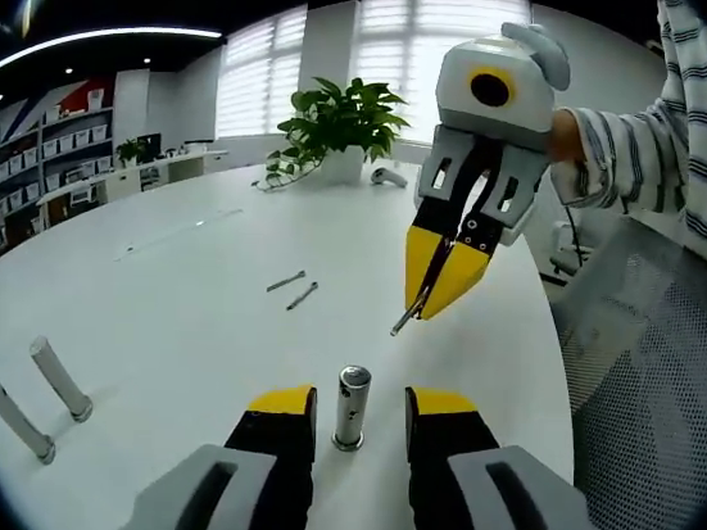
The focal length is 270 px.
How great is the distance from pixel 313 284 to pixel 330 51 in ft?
9.725

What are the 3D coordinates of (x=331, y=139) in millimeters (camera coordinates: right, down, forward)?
(-64, -371, 740)

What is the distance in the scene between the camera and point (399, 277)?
322 millimetres

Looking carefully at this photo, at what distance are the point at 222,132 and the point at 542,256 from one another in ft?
14.081

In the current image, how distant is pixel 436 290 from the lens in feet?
0.457

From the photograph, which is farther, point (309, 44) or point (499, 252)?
point (309, 44)

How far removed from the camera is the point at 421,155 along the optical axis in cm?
221.3

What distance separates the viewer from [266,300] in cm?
25.9

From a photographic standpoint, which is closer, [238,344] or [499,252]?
[238,344]

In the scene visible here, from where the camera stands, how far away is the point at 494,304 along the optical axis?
0.280 m

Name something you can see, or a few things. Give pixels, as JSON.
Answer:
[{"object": "office chair", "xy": [648, 379]}]

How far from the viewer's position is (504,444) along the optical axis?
128 millimetres

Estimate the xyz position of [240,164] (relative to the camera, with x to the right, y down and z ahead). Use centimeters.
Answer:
(-154.8, -137.8, 332.5)

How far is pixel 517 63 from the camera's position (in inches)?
3.69

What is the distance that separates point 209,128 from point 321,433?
15.113ft

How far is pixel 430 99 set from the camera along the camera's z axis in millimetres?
2022

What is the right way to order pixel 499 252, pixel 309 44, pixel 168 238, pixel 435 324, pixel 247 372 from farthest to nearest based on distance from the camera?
pixel 309 44
pixel 499 252
pixel 168 238
pixel 435 324
pixel 247 372

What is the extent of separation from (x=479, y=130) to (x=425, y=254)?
0.309 ft
